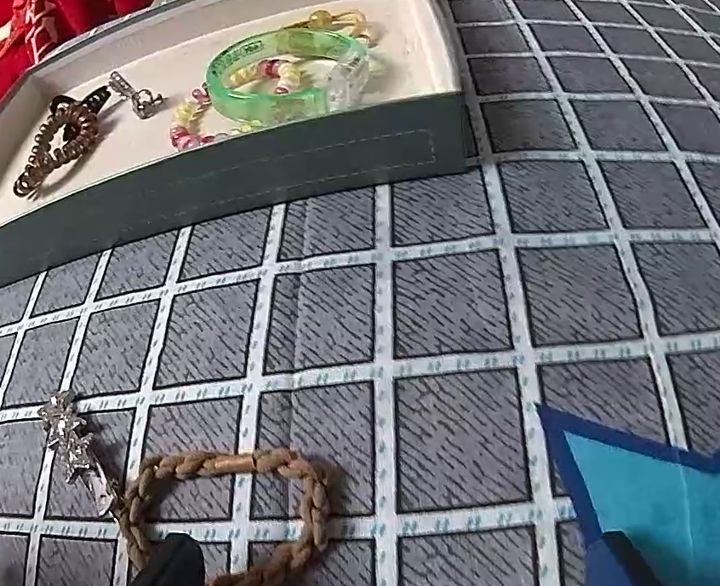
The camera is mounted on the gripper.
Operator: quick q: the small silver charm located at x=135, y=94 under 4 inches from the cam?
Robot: no
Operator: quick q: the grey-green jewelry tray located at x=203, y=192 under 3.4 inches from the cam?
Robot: no
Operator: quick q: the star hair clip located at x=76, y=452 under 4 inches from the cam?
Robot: no
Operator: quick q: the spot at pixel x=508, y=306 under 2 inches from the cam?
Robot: no
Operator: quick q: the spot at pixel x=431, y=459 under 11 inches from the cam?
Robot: yes
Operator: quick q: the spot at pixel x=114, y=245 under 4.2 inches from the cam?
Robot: no
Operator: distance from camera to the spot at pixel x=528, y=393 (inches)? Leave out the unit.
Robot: 5.2
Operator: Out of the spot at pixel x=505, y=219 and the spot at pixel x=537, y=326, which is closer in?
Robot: spot at pixel x=537, y=326
